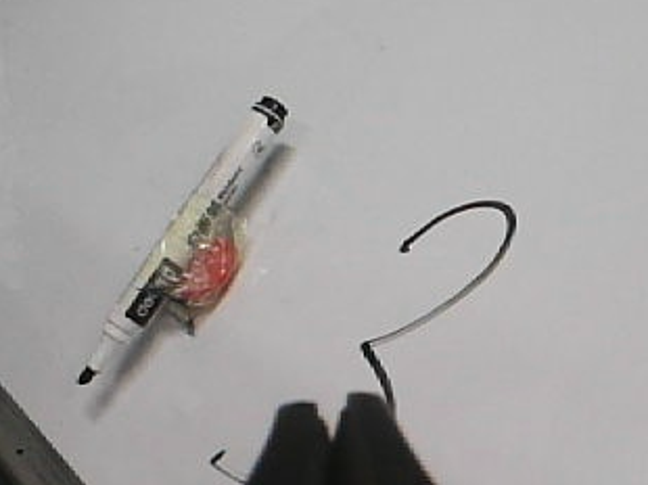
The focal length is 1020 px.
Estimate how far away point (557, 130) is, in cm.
36.2
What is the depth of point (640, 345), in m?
0.297
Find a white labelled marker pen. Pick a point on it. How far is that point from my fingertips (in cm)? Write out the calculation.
Where the fingertips would meet: pixel (344, 475), depth ≈ 11.7 cm
White labelled marker pen: pixel (239, 162), depth ≈ 41.7 cm
Ahead = object depth - fingertip depth = 41.7 - 11.7 = 30.0 cm
Right of the fingertips ≈ -4.1 cm
Down from the fingertips ≈ -4.6 cm
Total distance = √(ahead² + right² + down²) = √(30.0² + (-4.1)² + (-4.6)²) = 30.6 cm
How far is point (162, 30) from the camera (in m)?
0.564
